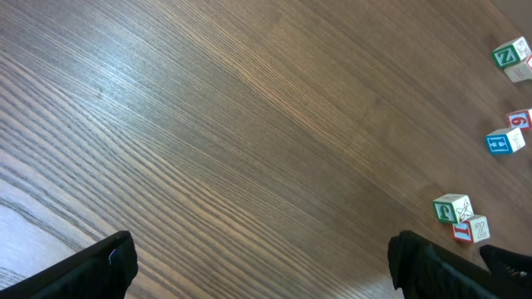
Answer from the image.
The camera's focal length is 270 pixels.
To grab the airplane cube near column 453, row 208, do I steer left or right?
right
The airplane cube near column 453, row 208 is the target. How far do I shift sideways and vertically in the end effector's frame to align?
right by 24.0 cm, down by 14.7 cm
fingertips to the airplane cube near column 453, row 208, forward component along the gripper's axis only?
20.5 cm
